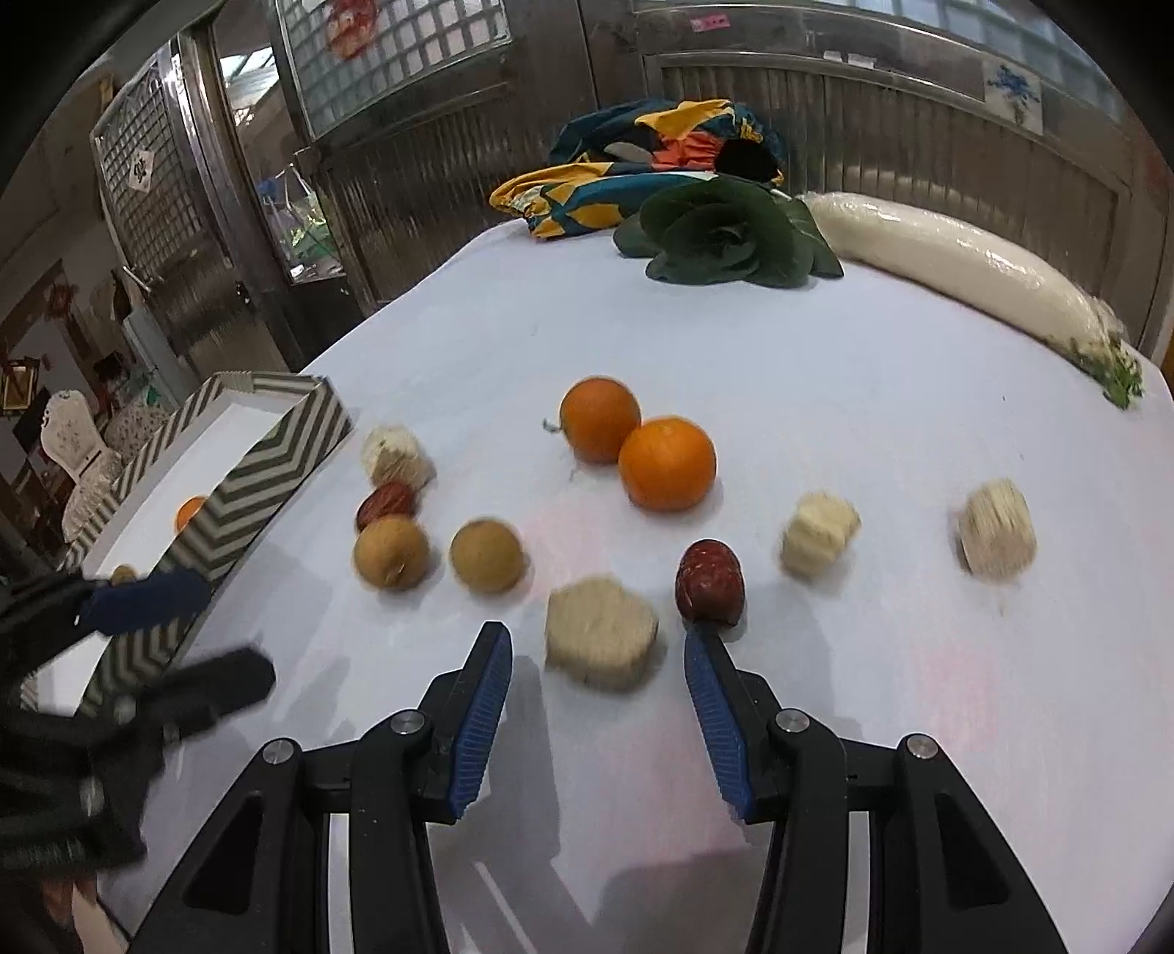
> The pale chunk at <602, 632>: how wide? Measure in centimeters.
3.0 centimeters
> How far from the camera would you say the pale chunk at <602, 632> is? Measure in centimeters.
11.5 centimeters
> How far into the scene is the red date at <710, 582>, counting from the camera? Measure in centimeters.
12.2 centimeters
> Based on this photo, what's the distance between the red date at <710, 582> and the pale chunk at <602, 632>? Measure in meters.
0.033 meters
